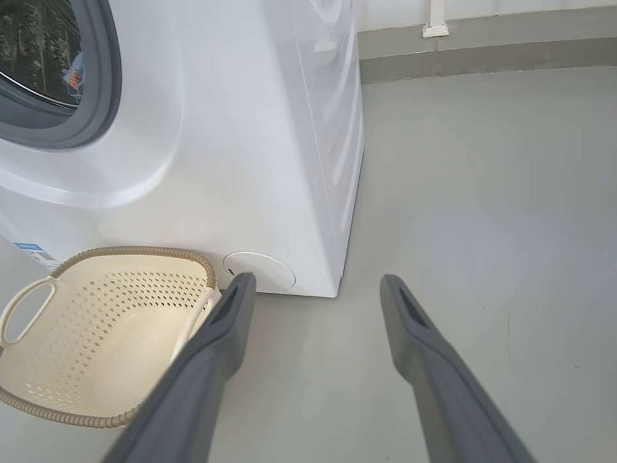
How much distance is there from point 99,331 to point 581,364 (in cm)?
66.5

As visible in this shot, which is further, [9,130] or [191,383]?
[9,130]

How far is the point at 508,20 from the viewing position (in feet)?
2.891

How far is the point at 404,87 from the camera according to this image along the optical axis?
0.875m

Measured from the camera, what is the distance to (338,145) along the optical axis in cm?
42.1

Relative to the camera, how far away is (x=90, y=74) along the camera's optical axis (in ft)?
0.880

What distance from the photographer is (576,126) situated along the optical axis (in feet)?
2.078

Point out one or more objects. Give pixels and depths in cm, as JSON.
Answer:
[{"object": "white pipe fitting", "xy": [434, 26], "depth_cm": 85.7}]

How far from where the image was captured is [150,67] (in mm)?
254

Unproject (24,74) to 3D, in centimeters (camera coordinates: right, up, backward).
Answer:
(-37.0, 20.5, -39.2)

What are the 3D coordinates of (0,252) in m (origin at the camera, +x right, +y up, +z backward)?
(-0.771, -0.052, -0.758)

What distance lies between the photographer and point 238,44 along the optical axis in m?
0.211

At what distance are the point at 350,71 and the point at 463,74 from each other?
0.562m

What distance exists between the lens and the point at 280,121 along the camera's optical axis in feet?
0.819

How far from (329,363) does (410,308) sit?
350 mm

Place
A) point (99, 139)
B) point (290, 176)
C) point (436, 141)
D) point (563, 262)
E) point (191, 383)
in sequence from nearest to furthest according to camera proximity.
point (191, 383) → point (290, 176) → point (99, 139) → point (563, 262) → point (436, 141)

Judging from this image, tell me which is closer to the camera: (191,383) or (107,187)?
(191,383)

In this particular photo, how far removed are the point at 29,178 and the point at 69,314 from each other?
205 millimetres
